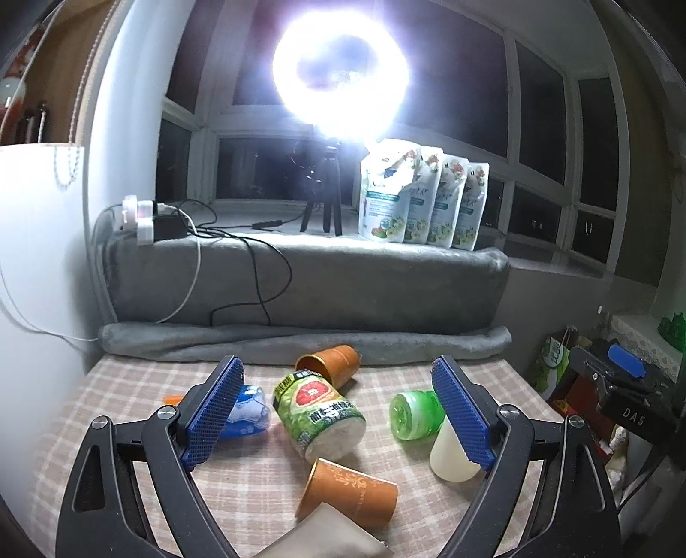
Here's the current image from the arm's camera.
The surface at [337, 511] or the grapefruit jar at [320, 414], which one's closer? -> surface at [337, 511]
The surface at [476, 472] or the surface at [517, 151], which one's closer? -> surface at [476, 472]
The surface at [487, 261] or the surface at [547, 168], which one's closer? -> surface at [487, 261]
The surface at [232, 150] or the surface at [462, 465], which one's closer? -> surface at [462, 465]
